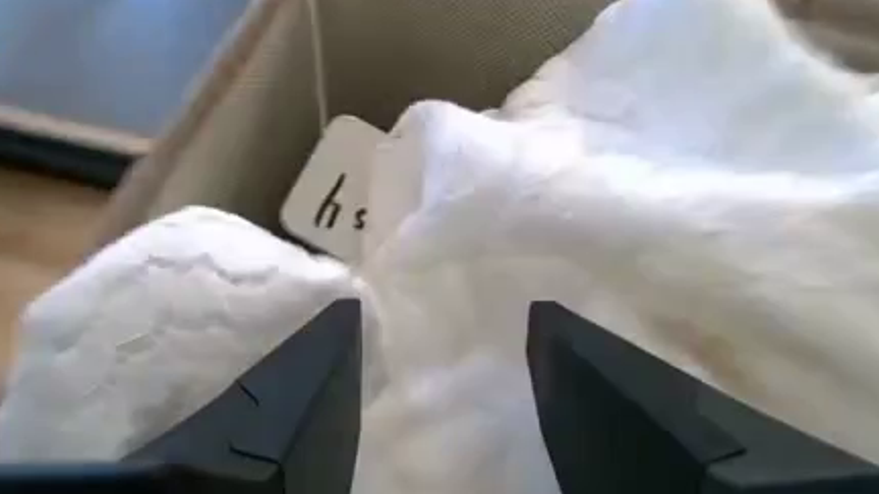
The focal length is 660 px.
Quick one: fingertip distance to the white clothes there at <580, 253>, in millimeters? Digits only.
38
